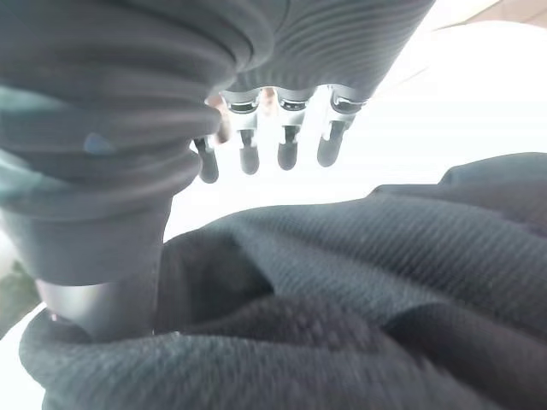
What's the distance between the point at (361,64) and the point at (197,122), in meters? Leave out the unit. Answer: 0.053
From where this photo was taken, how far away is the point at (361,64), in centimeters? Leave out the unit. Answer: 8.1
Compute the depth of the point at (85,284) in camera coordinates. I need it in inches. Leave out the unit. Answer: 2.7
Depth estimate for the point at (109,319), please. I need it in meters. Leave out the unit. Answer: 0.075
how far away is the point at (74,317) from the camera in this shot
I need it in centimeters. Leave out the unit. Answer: 7.3
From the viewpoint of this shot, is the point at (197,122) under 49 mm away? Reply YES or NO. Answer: NO
